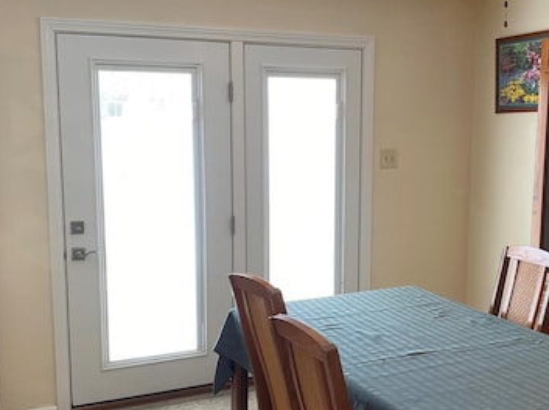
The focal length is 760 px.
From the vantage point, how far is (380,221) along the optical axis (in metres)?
4.53

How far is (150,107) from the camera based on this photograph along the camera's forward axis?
3.95m

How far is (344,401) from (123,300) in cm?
236

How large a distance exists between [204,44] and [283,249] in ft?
3.94

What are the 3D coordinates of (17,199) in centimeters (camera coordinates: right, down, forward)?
(-122, -2, 373)

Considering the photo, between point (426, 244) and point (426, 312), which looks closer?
point (426, 312)

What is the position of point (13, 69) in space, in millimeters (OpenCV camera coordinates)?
(-1210, -629, 3664)

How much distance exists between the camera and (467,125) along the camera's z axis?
4.71m

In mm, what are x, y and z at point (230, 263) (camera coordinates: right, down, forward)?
(-236, 321, 4181)

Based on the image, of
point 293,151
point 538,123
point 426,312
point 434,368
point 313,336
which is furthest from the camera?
point 293,151

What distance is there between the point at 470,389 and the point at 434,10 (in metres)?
2.94

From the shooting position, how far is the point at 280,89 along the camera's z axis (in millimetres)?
4219

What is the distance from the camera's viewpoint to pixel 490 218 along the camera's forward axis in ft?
15.1

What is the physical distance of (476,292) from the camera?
476cm

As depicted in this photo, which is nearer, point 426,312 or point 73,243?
point 426,312

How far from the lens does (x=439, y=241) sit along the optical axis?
4.71 m

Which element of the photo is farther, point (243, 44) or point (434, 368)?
point (243, 44)

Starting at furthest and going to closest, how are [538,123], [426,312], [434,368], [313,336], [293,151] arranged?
1. [293,151]
2. [538,123]
3. [426,312]
4. [434,368]
5. [313,336]

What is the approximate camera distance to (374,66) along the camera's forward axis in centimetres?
441

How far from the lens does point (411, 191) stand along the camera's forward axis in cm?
459

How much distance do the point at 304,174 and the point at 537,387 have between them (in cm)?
236

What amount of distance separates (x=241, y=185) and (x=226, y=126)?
328 mm

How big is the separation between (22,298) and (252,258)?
3.94ft
